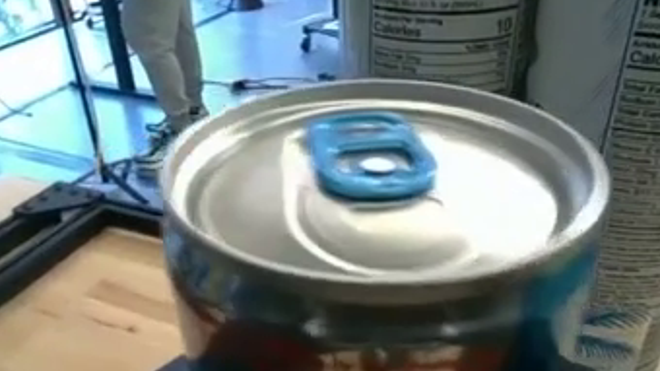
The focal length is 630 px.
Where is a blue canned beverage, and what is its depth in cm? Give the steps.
Pixel: (389, 202)
Edge pixels: (187, 348), (569, 348)
Apparent span = 569 - 187 = 382 px
Real span ≈ 5.0 cm
Depth = focal length × real span / apparent span = 630 × 5.0 / 382 = 8.2 cm
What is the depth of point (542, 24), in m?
0.153
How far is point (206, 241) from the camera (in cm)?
7.1
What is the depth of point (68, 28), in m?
2.177
